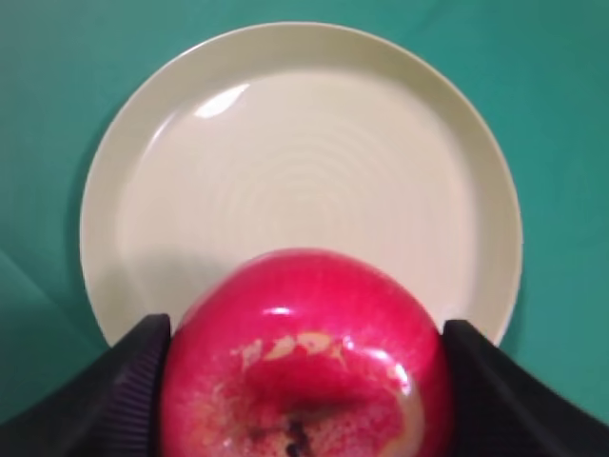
How far back from the lens is the yellow plate seen at column 284, row 142? No need to be exact. Write numbers in words.
two hundred seventeen millimetres
What's the straight distance from the yellow plate seen at column 284, row 142 over to the spot at pixel column 520, row 197? No need to be exact. Write numbers in words.
one hundred twelve millimetres
Please estimate how far the spot at pixel column 48, row 293 lies from the spot at pixel column 326, row 329. No need to be exact. Write numbers in words.
one hundred fifty-eight millimetres
